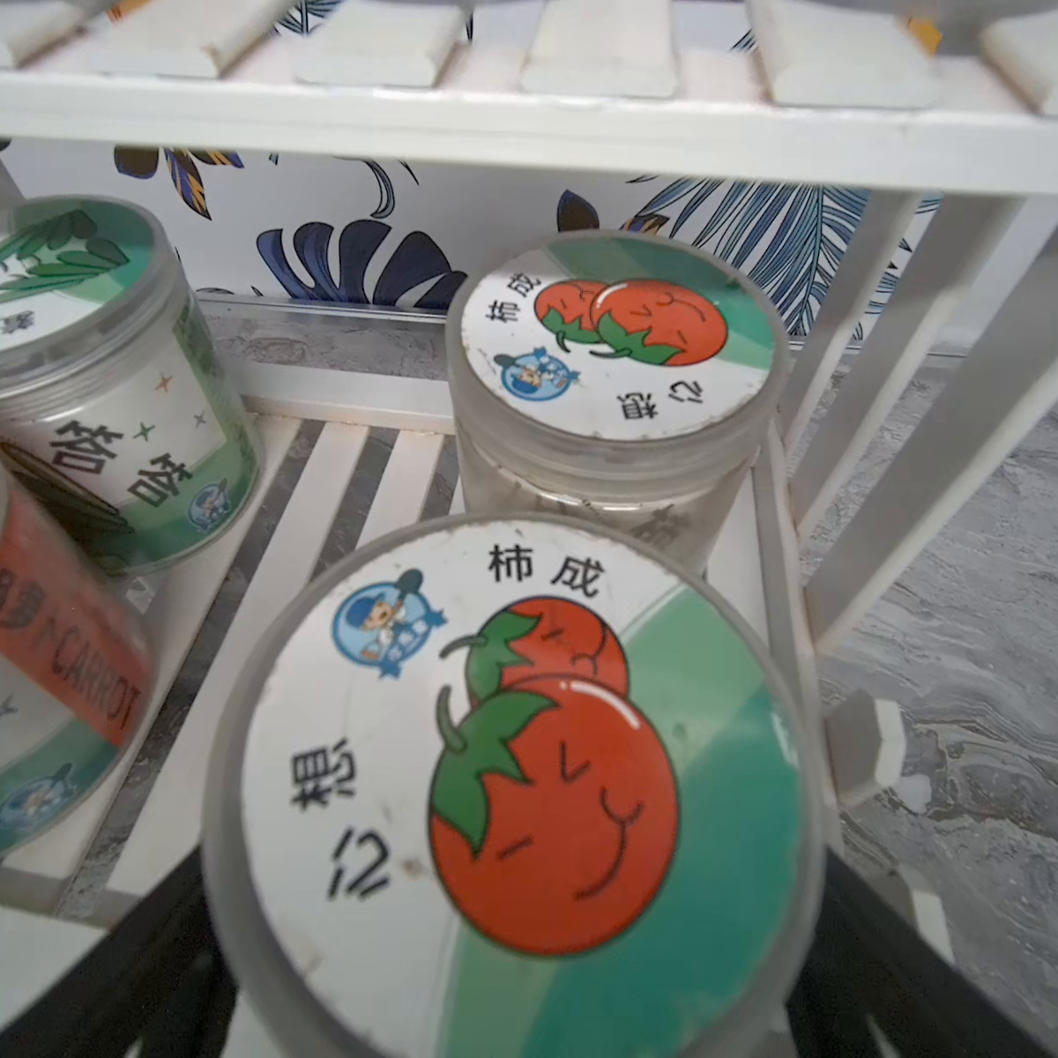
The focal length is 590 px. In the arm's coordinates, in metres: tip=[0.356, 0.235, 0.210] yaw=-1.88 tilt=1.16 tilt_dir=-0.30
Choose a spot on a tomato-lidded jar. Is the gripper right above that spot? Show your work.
Tomato-lidded jar: at (610, 368)
Going straight down, the gripper lands at: (519, 855)
Offset right in the picture ~ 0.019 m
Offset up in the picture ~ 0.087 m
Picture right, in the arm's axes = (cos(yaw), sin(yaw)) = (cos(-1.88), sin(-1.88)) = (-0.304, -0.953)
Picture up, in the arm's axes = (-sin(yaw), cos(yaw)) = (0.953, -0.304)
Move = offset right * picture right + offset up * picture up = 0.019 * (-0.304, -0.953) + 0.087 * (0.953, -0.304) = (0.077, -0.045) m
New position = tip + move = (0.356, 0.235) + (0.077, -0.045) = (0.433, 0.190) m
Distance to move = sqrt(0.077**2 + (-0.045)**2) = 0.089 m
Lined up (within 0.02 m)? 0.089 >= 0.02, so no
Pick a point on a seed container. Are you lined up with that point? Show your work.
Seed container: at (522, 795)
Going straight down, the gripper lands at: (519, 855)
Offset right in the picture ~ 0.000 m
Offset up in the picture ~ -0.003 m
Picture right, in the arm's axes = (cos(yaw), sin(yaw)) = (cos(-1.88), sin(-1.88)) = (-0.304, -0.953)
Picture up, in the arm's axes = (-sin(yaw), cos(yaw)) = (0.953, -0.304)
Move = offset right * picture right + offset up * picture up = 0.000 * (-0.304, -0.953) + (-0.003) * (0.953, -0.304) = (-0.003, 0.001) m
New position = tip + move = (0.356, 0.235) + (-0.003, 0.001) = (0.353, 0.236) m
Distance to move = sqrt((-0.003)**2 + 0.001**2) = 0.003 m
Lined up (within 0.02 m)? 0.003 < 0.02, so yes
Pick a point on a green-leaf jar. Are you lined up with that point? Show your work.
Green-leaf jar: at (55, 368)
Going straight down, the gripper lands at: (519, 855)
Offset right in the picture ~ -0.119 m
Offset up in the picture ~ 0.100 m
Picture right, in the arm's axes = (cos(yaw), sin(yaw)) = (cos(-1.88), sin(-1.88)) = (-0.304, -0.953)
Picture up, in the arm's axes = (-sin(yaw), cos(yaw)) = (0.953, -0.304)
Move = offset right * picture right + offset up * picture up = -0.119 * (-0.304, -0.953) + 0.100 * (0.953, -0.304) = (0.131, 0.083) m
New position = tip + move = (0.356, 0.235) + (0.131, 0.083) = (0.487, 0.318) m
Distance to move = sqrt(0.131**2 + 0.083**2) = 0.155 m
Lined up (within 0.02 m)? 0.155 >= 0.02, so no
